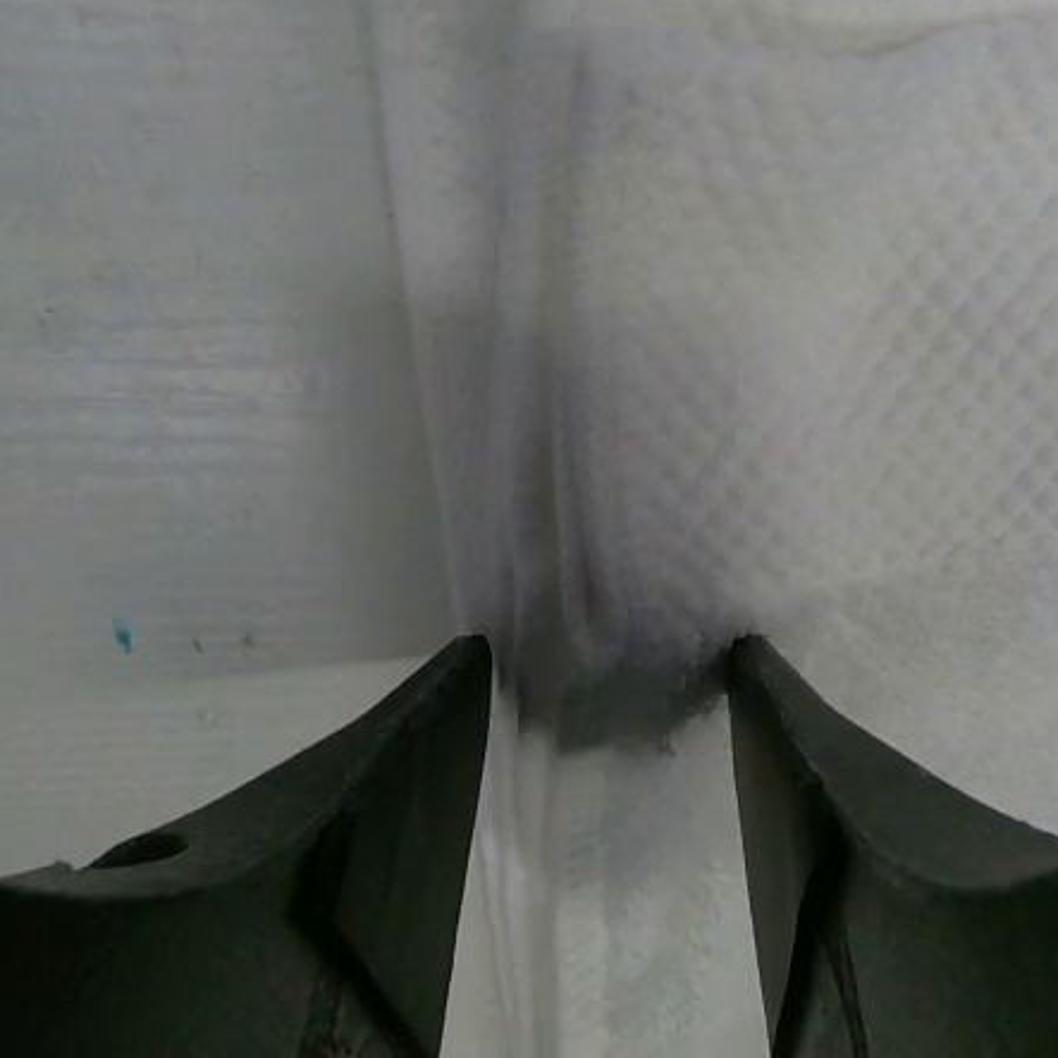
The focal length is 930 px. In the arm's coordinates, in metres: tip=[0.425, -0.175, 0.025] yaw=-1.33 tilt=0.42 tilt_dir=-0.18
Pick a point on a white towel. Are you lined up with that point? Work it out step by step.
White towel: pixel (911, 292)
Going straight down, the gripper lands at: (611, 646)
Error right in the image ≈ 0.044 m
Error up in the image ≈ 0.054 m
Image right, in the arm's axes = (cos(yaw), sin(yaw)) = (cos(-1.33), sin(-1.33)) = (0.238, -0.971)
Image up, in the arm's axes = (-sin(yaw), cos(yaw)) = (0.971, 0.238)
Move = error right × image right + error up × image up = 0.044 × (0.238, -0.971) + 0.054 × (0.971, 0.238) = (0.063, -0.030) m
Goal = tip + move = (0.425, -0.175) + (0.063, -0.030) = (0.488, -0.205) m
Length of the move = √(0.063² + (-0.030)²) = 0.070 m
Lined up (within 0.02 m)? 0.070 ≥ 0.02, so no
